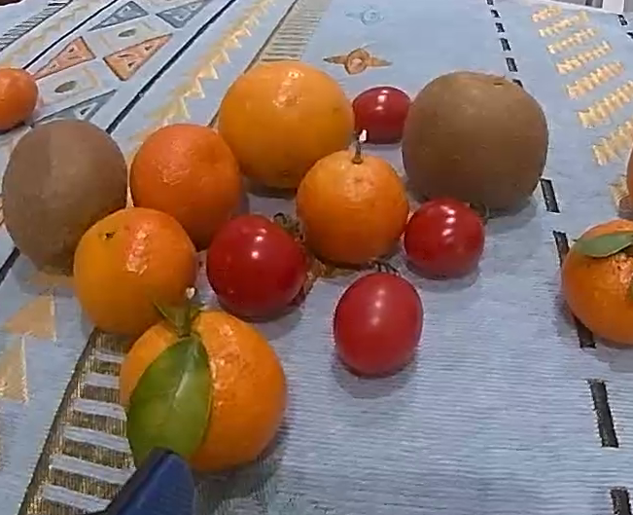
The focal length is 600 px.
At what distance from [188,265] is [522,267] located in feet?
0.405

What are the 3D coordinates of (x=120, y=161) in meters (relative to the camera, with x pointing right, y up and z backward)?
(-0.078, 0.037, -0.225)

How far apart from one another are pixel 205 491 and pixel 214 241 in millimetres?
79

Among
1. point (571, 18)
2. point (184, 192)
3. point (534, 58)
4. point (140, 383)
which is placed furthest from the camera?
point (571, 18)

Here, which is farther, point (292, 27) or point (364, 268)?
point (292, 27)

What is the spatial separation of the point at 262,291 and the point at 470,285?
0.077 m

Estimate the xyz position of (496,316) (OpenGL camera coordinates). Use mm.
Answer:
(62, -21, -201)

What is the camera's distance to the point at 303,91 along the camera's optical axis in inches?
9.13

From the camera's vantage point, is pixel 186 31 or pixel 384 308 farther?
pixel 186 31

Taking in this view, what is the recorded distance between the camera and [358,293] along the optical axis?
17.7 centimetres

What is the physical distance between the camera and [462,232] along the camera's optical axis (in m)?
0.205

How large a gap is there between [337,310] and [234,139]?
9.6 cm

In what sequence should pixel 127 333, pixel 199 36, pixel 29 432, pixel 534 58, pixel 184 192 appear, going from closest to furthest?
pixel 29 432
pixel 127 333
pixel 184 192
pixel 534 58
pixel 199 36

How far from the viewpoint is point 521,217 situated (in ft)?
0.803

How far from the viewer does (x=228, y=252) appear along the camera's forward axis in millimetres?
191

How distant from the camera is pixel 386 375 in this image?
184mm

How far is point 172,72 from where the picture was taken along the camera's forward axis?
1.228 feet

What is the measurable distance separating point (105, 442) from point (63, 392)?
0.087 ft

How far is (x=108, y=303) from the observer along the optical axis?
0.605ft

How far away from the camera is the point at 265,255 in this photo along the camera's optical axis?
189mm

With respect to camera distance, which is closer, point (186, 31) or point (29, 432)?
point (29, 432)

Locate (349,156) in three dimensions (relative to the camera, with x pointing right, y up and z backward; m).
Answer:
(0.011, 0.036, -0.214)

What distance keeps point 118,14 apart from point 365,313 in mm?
440
